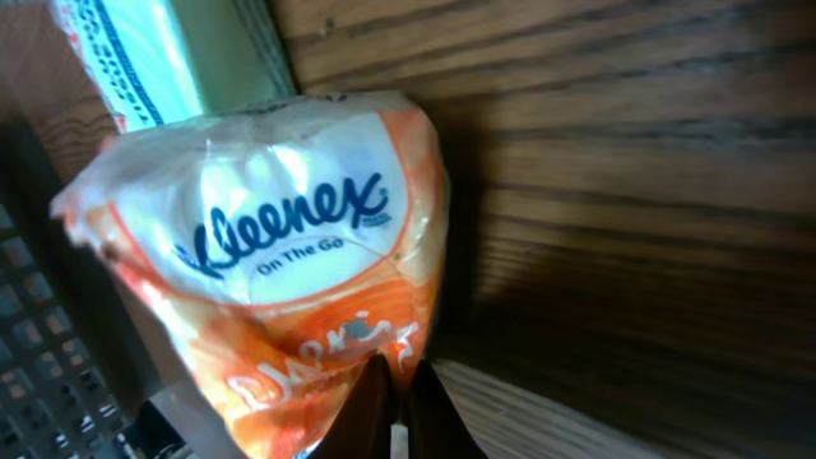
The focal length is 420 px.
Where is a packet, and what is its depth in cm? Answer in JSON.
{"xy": [259, 212], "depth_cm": 6.4}
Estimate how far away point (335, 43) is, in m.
0.09
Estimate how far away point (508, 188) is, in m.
0.07
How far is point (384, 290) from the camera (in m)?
0.07
